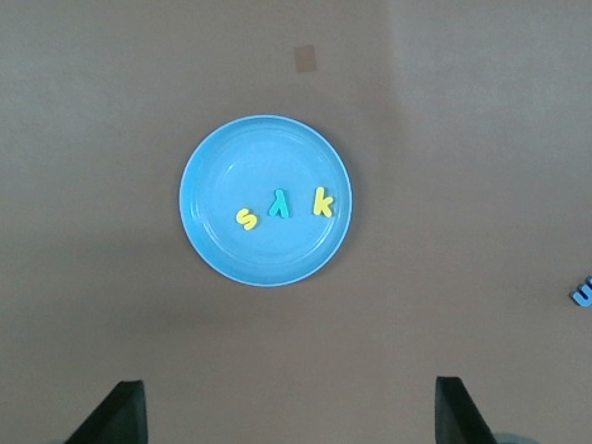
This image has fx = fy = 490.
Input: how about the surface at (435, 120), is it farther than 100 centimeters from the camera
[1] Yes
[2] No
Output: [2] No
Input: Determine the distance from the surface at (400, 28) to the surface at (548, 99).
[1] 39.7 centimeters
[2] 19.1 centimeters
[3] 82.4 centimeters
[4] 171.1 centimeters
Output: [2] 19.1 centimeters
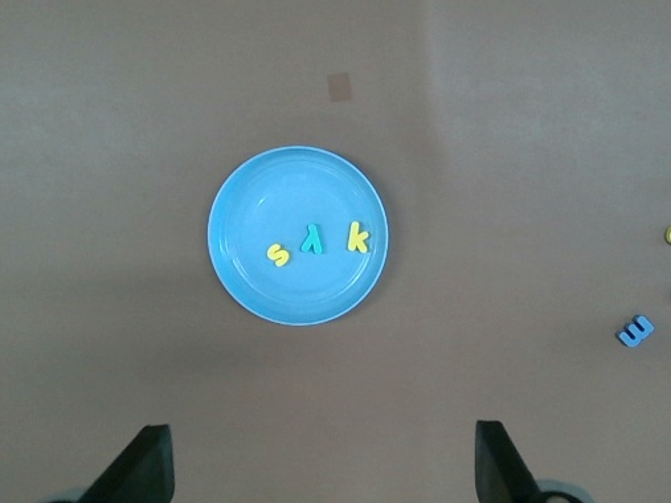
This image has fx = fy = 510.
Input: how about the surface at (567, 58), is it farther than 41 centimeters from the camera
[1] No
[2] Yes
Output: [2] Yes
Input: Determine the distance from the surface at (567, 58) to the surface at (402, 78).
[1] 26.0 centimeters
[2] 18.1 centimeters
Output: [2] 18.1 centimeters
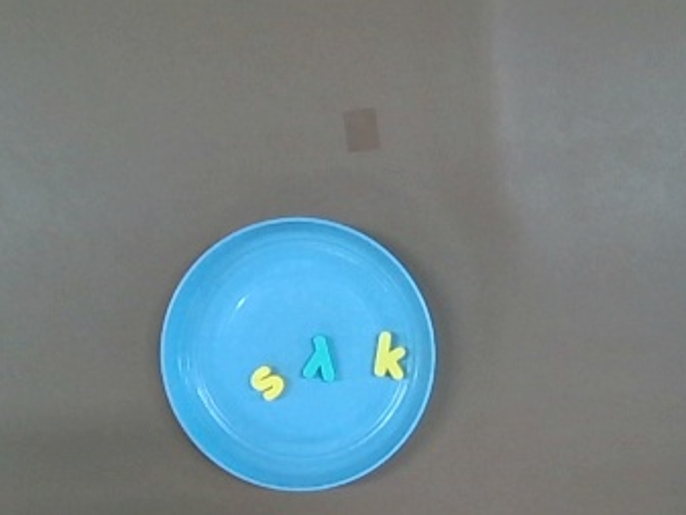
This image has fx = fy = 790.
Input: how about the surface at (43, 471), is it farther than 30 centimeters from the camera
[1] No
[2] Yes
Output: [2] Yes
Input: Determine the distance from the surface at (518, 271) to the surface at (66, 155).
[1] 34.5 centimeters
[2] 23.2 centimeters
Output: [1] 34.5 centimeters
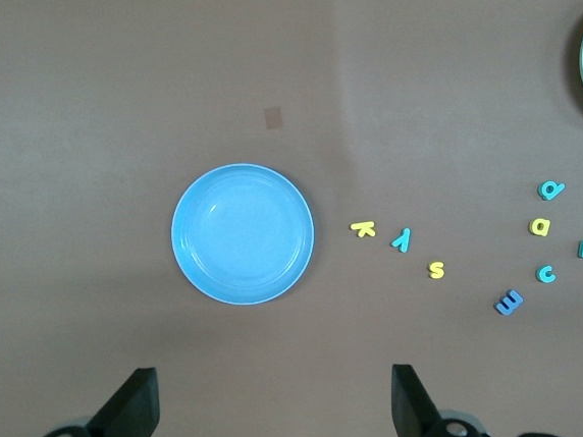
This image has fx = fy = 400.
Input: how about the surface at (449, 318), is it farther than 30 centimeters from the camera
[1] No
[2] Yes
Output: [2] Yes
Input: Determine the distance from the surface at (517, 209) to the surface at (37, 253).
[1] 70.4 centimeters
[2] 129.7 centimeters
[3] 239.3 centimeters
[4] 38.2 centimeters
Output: [1] 70.4 centimeters
